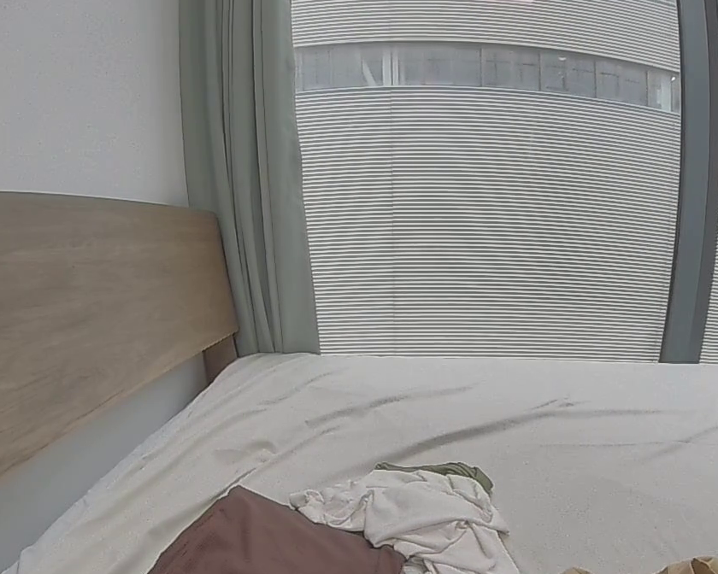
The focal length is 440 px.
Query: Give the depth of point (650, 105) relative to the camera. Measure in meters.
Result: About 1.433 meters from the camera.
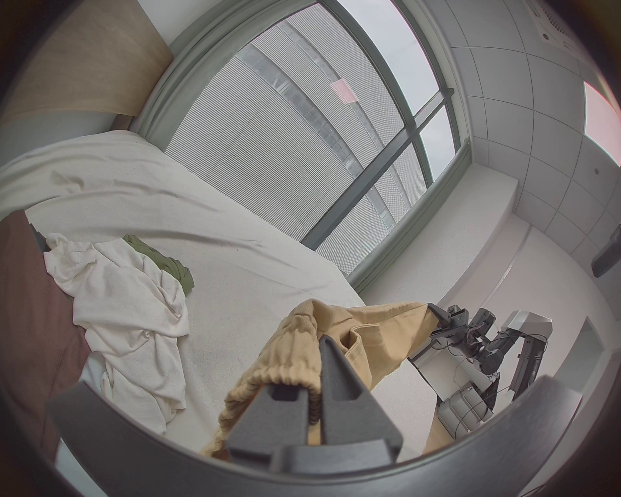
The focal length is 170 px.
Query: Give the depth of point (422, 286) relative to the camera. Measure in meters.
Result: About 1.712 meters from the camera.
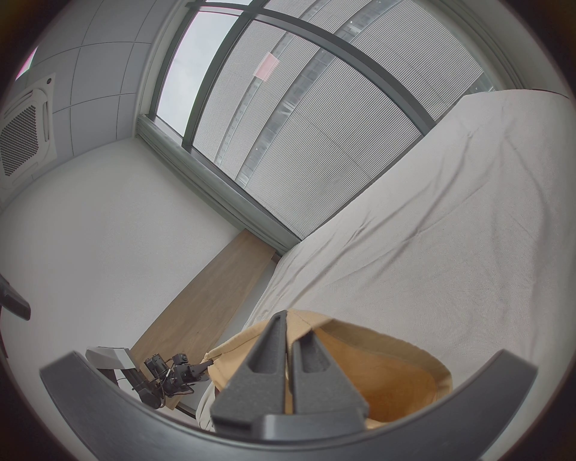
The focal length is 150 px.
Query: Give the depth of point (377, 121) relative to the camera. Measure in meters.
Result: About 0.812 meters from the camera.
